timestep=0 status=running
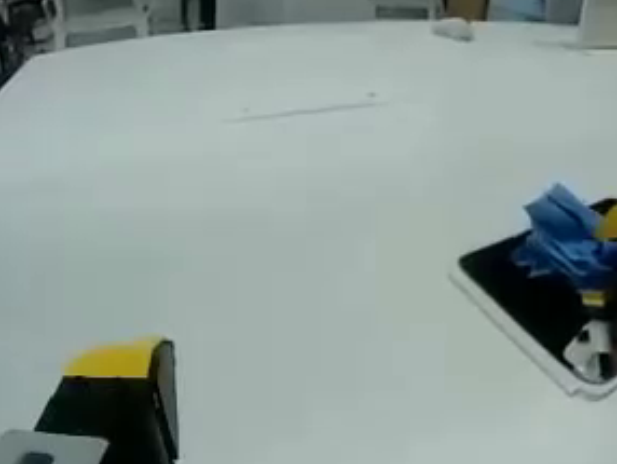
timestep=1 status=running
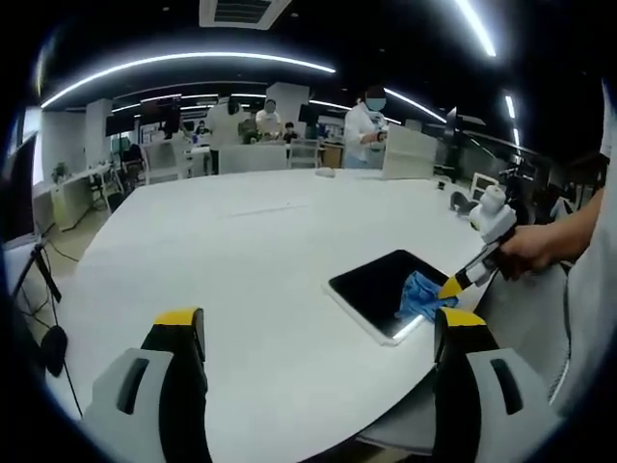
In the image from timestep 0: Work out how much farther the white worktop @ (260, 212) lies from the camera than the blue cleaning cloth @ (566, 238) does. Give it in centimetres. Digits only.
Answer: 12.4
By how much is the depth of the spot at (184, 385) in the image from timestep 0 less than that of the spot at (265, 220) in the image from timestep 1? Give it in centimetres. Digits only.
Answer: 31.2
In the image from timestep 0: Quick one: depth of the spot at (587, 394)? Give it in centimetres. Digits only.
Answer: 24.7
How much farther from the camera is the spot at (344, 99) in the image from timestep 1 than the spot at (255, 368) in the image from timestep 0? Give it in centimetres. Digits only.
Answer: 479.9
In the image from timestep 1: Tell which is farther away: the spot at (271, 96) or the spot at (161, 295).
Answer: spot at (271, 96)
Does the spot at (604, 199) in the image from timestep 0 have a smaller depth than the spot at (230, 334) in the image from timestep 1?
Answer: No
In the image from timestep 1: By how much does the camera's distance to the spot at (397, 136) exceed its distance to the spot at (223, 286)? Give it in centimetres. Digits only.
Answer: 82.2
